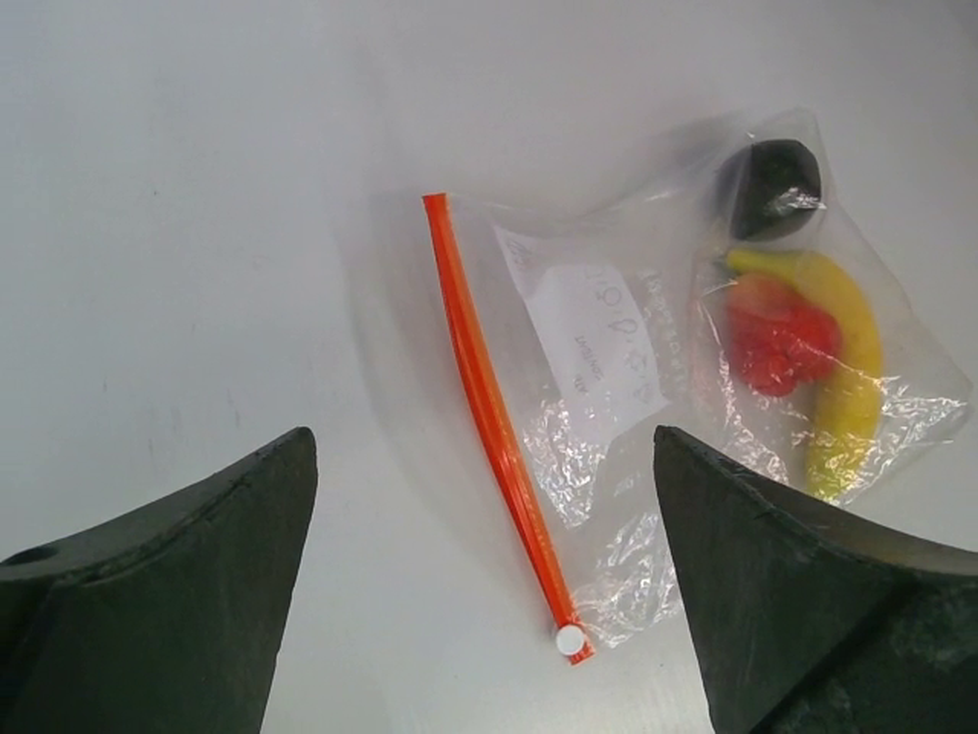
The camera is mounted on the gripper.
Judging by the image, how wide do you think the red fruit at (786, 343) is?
2.7 inches
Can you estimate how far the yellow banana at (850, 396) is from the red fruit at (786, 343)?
2.0 inches
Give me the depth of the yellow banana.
13.4 inches
